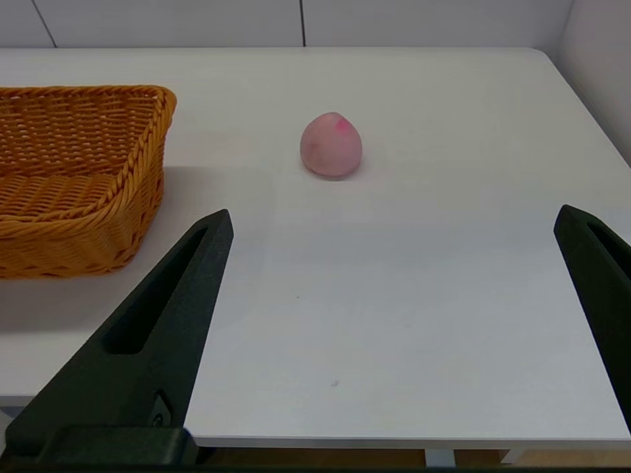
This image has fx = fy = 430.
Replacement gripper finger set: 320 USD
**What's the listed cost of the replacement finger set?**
320 USD

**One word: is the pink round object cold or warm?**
Unknown

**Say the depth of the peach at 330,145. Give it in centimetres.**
39.5cm.

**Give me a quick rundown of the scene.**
A white tabletop sits against pale grey panels, seen between two dark gripper fingers. There's a woven container at the left edge and a rounded pink object toward the back of the table.

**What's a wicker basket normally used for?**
Holding or carrying items

